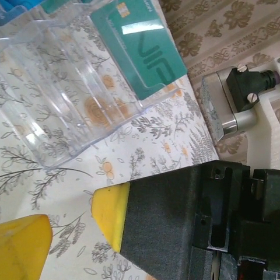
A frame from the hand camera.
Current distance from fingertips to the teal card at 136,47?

Around 16.2 centimetres to the teal card at 136,47.

